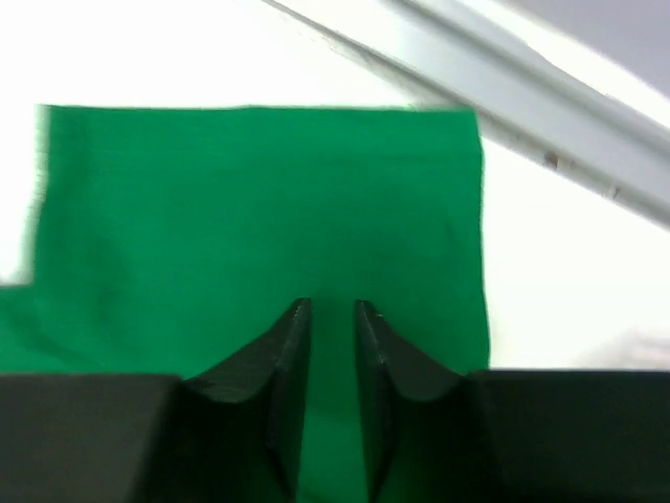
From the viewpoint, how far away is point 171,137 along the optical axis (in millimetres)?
153

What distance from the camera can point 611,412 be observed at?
0.102 feet

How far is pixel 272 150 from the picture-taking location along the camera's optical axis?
0.157m

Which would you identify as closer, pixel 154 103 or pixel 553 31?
pixel 154 103

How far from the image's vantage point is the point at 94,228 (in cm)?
14.9

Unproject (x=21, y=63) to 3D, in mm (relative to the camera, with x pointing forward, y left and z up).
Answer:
(147, 112, 67)

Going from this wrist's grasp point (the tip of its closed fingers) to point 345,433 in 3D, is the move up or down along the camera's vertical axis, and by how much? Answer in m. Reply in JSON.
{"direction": "down", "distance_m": 0.052}

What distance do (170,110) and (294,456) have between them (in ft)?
0.428

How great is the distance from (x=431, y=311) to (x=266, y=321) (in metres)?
0.065

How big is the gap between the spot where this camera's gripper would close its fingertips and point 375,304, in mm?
21

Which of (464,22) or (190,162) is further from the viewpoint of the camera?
(464,22)

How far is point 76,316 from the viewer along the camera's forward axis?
149 mm

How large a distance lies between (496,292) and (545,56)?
10.9 cm

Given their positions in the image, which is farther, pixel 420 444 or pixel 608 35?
pixel 608 35

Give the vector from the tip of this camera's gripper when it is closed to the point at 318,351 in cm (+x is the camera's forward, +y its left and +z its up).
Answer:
(1.5, 0.5, -2.0)

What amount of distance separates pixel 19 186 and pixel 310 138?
10.8 cm

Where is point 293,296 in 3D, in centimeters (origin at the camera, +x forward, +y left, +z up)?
(15.9, 1.4, -1.8)

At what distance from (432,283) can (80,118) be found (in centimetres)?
14.7

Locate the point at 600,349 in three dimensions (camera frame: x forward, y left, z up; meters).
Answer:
(0.192, -0.127, -0.047)

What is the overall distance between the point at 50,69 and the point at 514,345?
21.7 centimetres

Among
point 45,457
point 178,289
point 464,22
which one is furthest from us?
point 464,22

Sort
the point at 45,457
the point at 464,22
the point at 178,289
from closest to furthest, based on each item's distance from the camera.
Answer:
1. the point at 45,457
2. the point at 178,289
3. the point at 464,22

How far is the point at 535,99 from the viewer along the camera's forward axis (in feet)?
0.617

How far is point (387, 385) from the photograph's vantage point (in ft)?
0.244

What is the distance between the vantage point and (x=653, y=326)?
0.197 m

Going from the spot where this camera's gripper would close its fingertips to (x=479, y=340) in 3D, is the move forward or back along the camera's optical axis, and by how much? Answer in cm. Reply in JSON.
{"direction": "forward", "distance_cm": 2.2}

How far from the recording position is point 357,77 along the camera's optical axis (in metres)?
0.170
